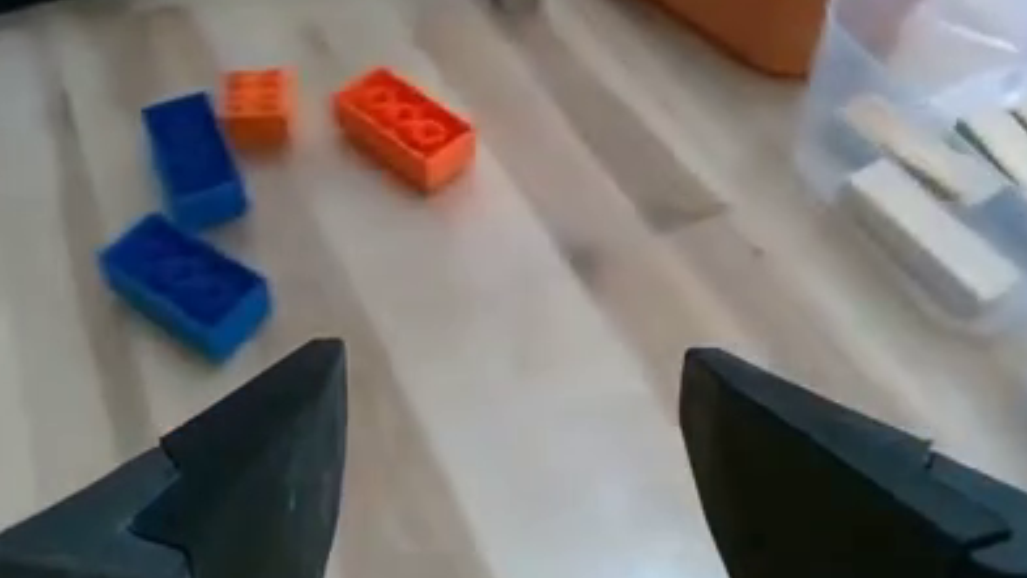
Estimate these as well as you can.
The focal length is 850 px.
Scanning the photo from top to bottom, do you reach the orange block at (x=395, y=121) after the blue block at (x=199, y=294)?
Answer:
no
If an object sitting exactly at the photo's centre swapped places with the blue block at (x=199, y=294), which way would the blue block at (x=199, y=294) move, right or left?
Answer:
right
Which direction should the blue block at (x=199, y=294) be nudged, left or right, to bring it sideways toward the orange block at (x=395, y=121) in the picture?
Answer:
right
